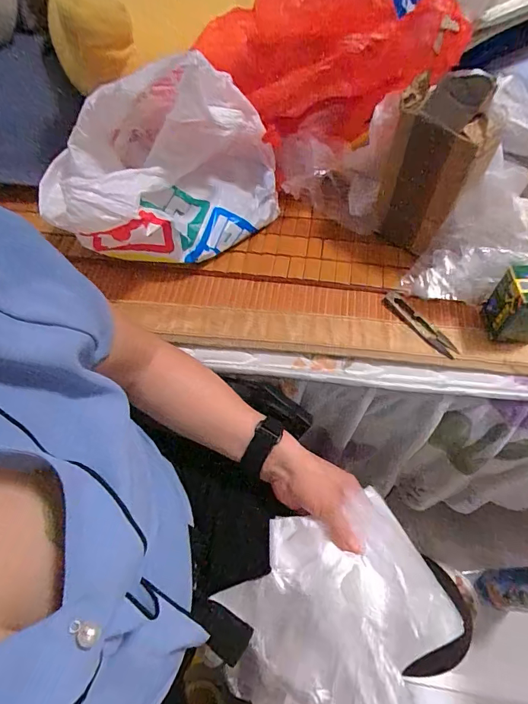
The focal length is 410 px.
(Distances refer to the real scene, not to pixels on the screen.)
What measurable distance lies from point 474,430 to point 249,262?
328 millimetres

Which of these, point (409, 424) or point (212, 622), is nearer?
point (212, 622)

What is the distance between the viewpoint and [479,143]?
38.1 cm

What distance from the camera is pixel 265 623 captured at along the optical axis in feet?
1.301

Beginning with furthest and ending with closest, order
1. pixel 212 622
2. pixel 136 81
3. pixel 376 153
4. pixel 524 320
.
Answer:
pixel 376 153 → pixel 524 320 → pixel 136 81 → pixel 212 622

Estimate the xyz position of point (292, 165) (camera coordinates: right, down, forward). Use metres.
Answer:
(0.036, -0.233, 0.515)

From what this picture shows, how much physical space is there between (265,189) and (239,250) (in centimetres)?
8.5

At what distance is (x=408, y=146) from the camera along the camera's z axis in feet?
1.459

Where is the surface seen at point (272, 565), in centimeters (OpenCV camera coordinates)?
(0.8, 20.9, 40.4)

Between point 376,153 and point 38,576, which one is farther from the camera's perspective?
point 376,153

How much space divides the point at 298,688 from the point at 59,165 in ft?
1.899

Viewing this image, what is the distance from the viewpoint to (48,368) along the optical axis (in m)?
0.212

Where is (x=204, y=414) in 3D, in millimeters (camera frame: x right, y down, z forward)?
(-60, 63, 416)

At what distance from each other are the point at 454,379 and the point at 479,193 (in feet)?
0.624

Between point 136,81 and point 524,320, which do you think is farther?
point 524,320

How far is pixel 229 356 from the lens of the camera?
1.526ft

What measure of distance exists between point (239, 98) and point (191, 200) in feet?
0.403

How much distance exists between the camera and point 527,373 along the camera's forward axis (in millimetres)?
433

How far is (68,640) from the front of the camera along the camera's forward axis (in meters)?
0.179

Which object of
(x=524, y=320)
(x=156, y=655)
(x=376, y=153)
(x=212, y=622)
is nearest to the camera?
(x=156, y=655)

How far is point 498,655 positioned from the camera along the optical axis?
0.723 m

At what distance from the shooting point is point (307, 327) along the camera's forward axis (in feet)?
1.511

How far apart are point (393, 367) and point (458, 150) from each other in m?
0.223
